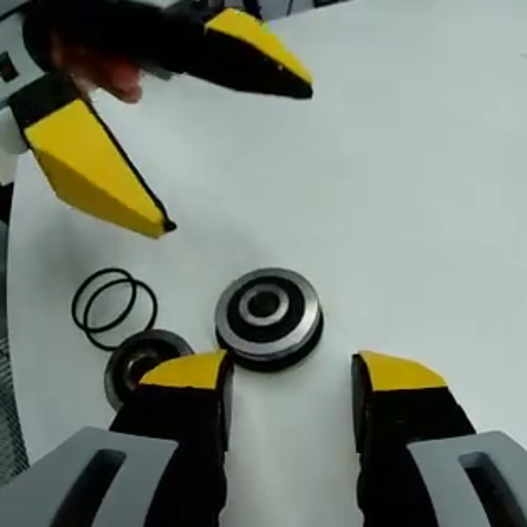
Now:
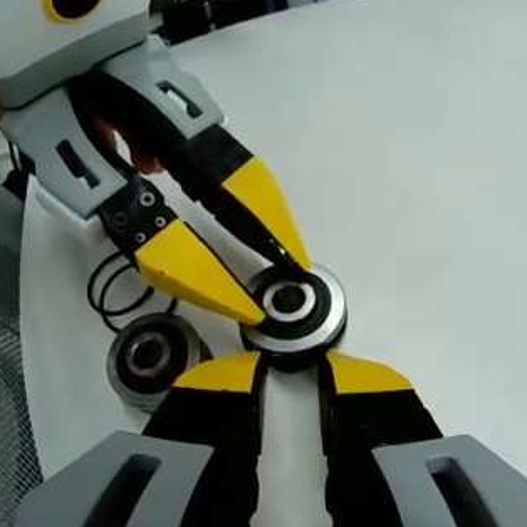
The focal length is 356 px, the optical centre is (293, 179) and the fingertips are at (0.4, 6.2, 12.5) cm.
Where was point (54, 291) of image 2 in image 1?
[40, 310]
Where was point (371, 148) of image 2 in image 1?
[347, 153]
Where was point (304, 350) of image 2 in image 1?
[276, 353]
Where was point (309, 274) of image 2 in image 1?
[285, 281]
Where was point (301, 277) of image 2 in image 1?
[278, 284]
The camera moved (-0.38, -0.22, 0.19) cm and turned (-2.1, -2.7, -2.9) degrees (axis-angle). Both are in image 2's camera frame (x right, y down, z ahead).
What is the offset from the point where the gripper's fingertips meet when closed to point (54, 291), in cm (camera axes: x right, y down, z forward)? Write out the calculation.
In image 1: (40, 310)
Lens distortion: too large to triangulate
Depth ≈ 16.5 cm
Right of the camera ≈ -13.8 cm
Down from the camera ≈ 6.4 cm
From the fingertips = (right, down, depth) - fingertips = (-13.8, 6.4, 16.5) - (0.4, 6.2, 12.5) = (-14.2, 0.2, 4.0) cm
Is that point where the fingertips would close? no
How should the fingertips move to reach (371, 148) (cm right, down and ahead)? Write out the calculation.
In image 1: (347, 153)
Lens distortion: small
Without the rotation = (347, 153) rotated by (2.1, 2.7, 2.9) degrees = (366, 143)
Disparity in x = 366 - 371 = -5 px, too small to triangulate
Depth ≈ 22.9 cm
Right of the camera = (x - centre x) · depth / focal length = (371 - 293) · 22.9 / 356 = 5.0 cm
Down from the camera = (y - centre y) · depth / focal length = (148 - 179) · 22.9 / 356 = -2.0 cm
From the fingertips = (right, down, depth) - fingertips = (5.0, -2.0, 22.9) - (0.4, 6.2, 12.5) = (4.6, -8.2, 10.4) cm
Is that point where the fingertips would close? no
